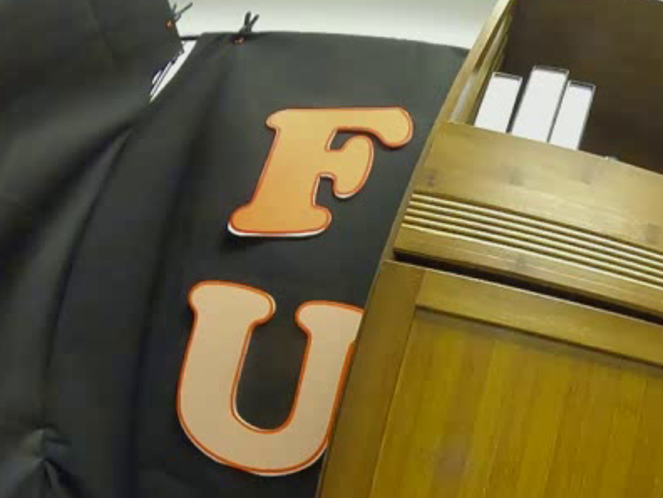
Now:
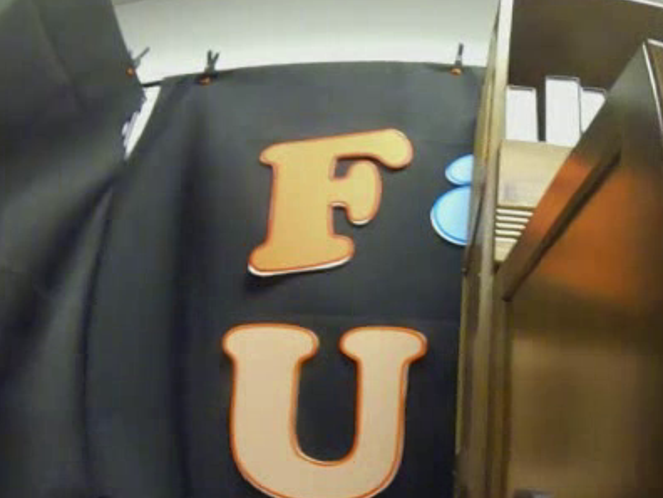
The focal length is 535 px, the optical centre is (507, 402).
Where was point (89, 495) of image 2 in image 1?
[39, 420]
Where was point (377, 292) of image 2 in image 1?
[341, 268]
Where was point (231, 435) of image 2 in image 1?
[179, 386]
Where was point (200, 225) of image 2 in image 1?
[197, 178]
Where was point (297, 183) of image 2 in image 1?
[293, 149]
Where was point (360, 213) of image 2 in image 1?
[345, 187]
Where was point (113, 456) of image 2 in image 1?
[68, 390]
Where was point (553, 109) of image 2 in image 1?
[530, 101]
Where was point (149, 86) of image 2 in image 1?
[187, 39]
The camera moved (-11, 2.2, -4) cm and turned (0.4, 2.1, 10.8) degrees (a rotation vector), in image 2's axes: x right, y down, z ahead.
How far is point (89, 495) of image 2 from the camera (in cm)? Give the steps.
In image 1: (39, 420)
Lens distortion: too large to triangulate
Estimated depth: about 61.5 cm
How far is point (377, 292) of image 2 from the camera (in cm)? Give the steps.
In image 1: (341, 268)
Lens distortion: too large to triangulate
Estimated depth: about 79.0 cm
